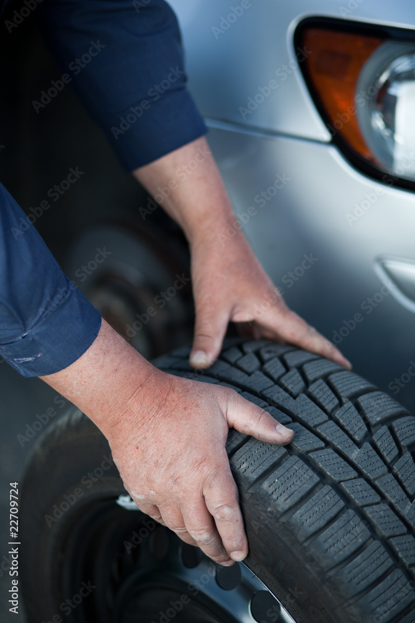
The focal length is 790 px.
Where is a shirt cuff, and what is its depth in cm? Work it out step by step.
Pixel: (155, 128)
Endpoints: (114, 149), (196, 108)
Size in pixels = √((196 − 114)² + (149 − 108)²) = 92 px
Real size ≈ 12.1 cm
Distance = focal length × real size ÷ size in pixels = 790 × 12.1 ÷ 92 = 103.9 cm
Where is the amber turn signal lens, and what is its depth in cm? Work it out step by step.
Pixel: (340, 79)
Endpoints: (331, 30), (362, 156)
Size in pixels = √((362 − 331)² + (156 − 30)²) = 130 px
Real size ≈ 15.4 cm
Distance = focal length × real size ÷ size in pixels = 790 × 15.4 ÷ 130 = 93.6 cm
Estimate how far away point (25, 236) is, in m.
0.78
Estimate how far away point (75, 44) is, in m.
1.03
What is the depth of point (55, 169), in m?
1.33
